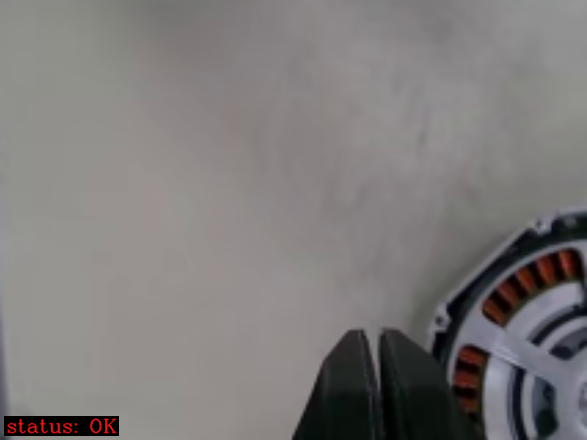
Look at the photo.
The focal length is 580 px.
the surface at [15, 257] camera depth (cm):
16.0
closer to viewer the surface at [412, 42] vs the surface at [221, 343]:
surface at [221, 343]
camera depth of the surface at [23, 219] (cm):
16.3
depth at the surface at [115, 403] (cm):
14.8
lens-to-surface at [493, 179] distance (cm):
16.8
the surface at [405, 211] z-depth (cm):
16.4
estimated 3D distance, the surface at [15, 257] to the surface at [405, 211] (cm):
10.9
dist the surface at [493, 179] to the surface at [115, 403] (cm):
12.1
